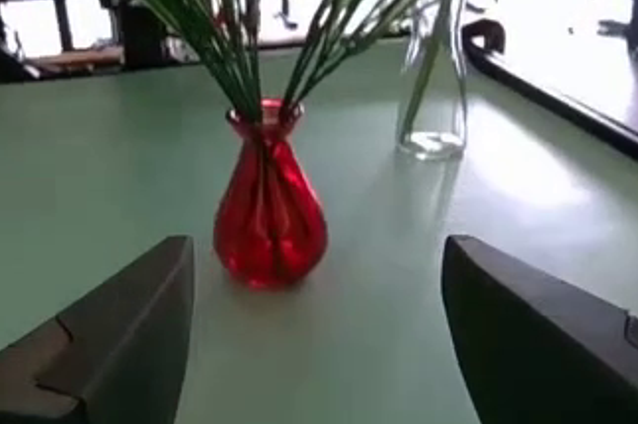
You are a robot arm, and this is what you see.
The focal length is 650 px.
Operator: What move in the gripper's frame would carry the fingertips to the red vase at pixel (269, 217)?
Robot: Left by 1.3 centimeters / down by 10.1 centimeters / forward by 22.9 centimeters
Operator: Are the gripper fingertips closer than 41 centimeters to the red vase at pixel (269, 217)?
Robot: Yes
